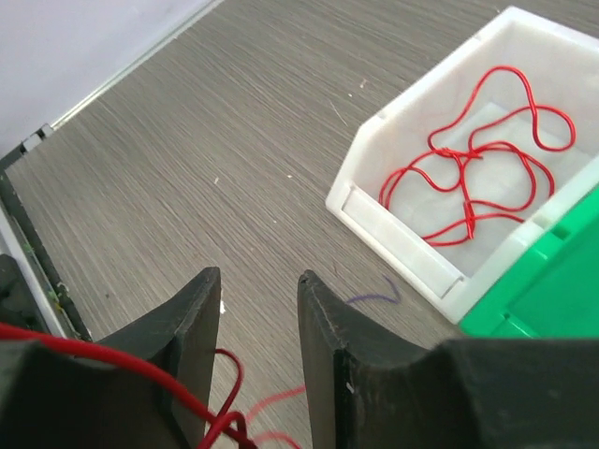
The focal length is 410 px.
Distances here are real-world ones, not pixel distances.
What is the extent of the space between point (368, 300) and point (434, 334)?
0.158 feet

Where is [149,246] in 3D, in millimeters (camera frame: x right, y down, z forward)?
(-135, 20, 352)

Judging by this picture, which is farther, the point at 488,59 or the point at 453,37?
the point at 453,37

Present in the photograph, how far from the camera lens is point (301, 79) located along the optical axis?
1.347ft

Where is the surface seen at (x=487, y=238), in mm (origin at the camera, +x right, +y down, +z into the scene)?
(130, 10, 294)

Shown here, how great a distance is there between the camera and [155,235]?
1.171 ft

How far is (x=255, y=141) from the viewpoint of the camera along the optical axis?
384 mm

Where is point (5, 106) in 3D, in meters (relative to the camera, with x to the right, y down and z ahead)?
(-0.374, -0.151, 0.482)

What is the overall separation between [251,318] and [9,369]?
0.917ft

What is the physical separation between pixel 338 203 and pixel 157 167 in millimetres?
201

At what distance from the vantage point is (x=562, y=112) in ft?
0.992

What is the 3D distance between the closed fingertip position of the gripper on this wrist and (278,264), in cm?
17.2

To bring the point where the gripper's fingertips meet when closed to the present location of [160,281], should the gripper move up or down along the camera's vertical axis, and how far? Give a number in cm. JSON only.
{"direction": "down", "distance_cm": 2.8}

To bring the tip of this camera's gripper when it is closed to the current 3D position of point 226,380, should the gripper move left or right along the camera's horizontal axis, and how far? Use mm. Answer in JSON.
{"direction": "left", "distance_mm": 37}

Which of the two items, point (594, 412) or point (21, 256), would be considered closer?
point (594, 412)

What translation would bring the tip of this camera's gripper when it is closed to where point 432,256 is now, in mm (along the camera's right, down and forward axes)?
(97, 0, 105)

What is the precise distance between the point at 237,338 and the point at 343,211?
0.398ft

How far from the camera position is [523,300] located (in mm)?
272

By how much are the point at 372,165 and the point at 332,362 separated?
0.766 feet

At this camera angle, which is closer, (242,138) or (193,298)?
(193,298)

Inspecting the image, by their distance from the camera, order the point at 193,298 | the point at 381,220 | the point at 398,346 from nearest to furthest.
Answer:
the point at 398,346 < the point at 193,298 < the point at 381,220

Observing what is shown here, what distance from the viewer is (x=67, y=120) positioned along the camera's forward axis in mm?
474

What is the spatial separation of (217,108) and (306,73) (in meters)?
0.097

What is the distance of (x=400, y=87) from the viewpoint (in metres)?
0.379

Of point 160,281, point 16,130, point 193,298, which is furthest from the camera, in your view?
point 16,130

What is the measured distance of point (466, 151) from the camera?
1.078 feet

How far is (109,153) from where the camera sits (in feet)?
1.372
